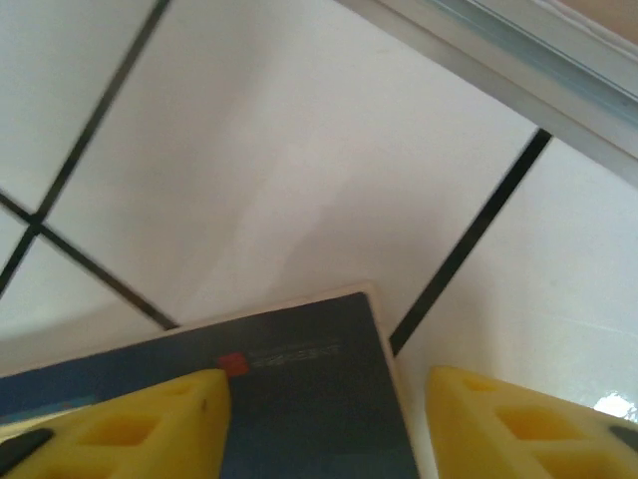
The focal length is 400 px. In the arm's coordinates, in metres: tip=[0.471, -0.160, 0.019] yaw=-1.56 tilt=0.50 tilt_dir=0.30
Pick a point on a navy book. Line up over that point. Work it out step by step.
Navy book: pixel (299, 399)
Going straight down, the gripper lands at: (330, 382)
Offset right in the image ≈ -0.008 m
Offset up in the image ≈ -0.004 m
Image right, in the arm's axes = (cos(yaw), sin(yaw)) = (cos(-1.56), sin(-1.56)) = (0.011, -1.000)
Image up, in the arm's axes = (-sin(yaw), cos(yaw)) = (1.000, 0.011)
Move = offset right * image right + offset up * image up = -0.008 * (0.011, -1.000) + (-0.004) * (1.000, 0.011) = (-0.004, 0.008) m
Goal = tip + move = (0.471, -0.160) + (-0.004, 0.008) = (0.467, -0.152) m
Length of the move = sqrt((-0.004)^2 + 0.008^2) = 0.009 m
Lined up to begin with (within 0.02 m)? 0.009 < 0.02, so yes
